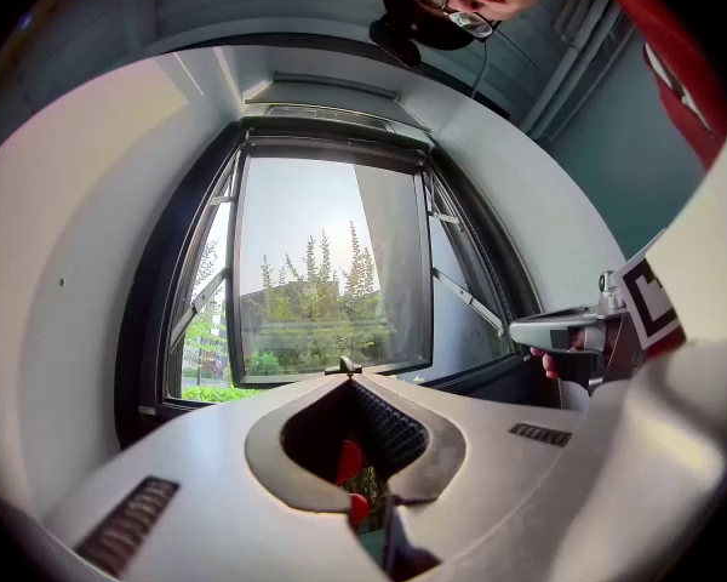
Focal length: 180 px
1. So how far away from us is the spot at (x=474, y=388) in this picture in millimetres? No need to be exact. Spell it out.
two hundred sixty-nine millimetres
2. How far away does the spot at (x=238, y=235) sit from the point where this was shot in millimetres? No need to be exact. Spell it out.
four hundred seventy-two millimetres
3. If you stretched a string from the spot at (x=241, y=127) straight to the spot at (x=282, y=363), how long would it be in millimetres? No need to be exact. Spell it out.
seven hundred seventy-five millimetres
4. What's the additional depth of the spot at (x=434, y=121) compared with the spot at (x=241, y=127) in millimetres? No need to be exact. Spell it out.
two hundred eleven millimetres
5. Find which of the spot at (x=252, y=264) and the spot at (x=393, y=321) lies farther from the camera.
the spot at (x=393, y=321)
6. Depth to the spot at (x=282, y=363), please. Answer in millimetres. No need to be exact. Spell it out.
five hundred thirty-three millimetres
